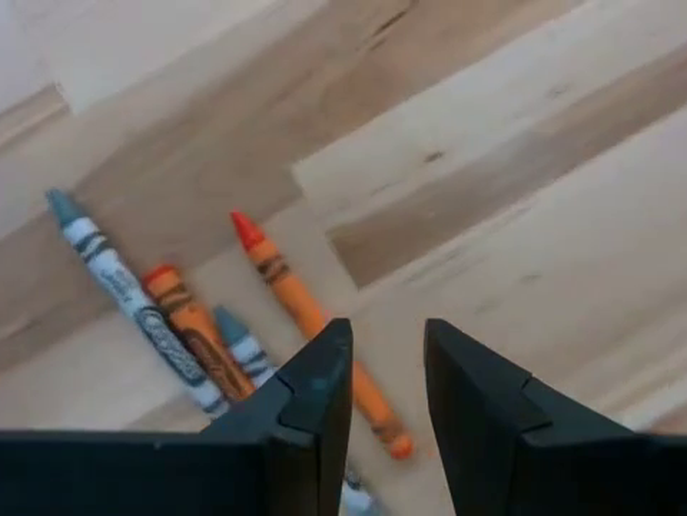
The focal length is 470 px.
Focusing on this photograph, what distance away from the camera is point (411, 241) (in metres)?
0.144

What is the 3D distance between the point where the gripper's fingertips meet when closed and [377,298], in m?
0.037

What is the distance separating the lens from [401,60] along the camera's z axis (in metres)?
0.139

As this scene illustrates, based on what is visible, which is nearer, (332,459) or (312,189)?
(332,459)

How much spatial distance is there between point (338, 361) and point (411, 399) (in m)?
0.079

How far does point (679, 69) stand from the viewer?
0.143 metres

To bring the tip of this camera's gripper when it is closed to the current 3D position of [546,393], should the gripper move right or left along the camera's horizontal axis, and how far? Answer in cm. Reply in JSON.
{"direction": "right", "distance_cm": 1.8}

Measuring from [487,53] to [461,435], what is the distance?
0.113m

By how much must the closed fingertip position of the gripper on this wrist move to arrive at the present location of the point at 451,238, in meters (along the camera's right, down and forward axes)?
(0.022, -0.026, 0.036)

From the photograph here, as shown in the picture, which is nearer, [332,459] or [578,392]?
[332,459]

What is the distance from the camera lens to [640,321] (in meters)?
0.150

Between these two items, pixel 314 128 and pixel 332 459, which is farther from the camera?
pixel 314 128

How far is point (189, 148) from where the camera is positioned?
0.454 feet

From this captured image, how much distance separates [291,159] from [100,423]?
0.333ft

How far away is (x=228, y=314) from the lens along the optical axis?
142 millimetres

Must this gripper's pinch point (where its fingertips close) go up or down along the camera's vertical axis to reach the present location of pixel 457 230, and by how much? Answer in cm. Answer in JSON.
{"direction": "up", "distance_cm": 2.9}

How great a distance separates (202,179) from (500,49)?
0.098 metres

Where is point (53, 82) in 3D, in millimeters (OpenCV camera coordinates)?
(-84, -51, 135)

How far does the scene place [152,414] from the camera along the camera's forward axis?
0.146 meters

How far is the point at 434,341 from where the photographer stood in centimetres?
9.0

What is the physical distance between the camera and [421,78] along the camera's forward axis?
0.140m

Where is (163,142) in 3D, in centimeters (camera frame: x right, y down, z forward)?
(-5.3, -3.4, 13.8)

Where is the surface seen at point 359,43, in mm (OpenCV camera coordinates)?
(5, -64, 138)

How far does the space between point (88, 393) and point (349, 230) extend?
0.315 feet

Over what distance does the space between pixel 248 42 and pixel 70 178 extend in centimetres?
6.6
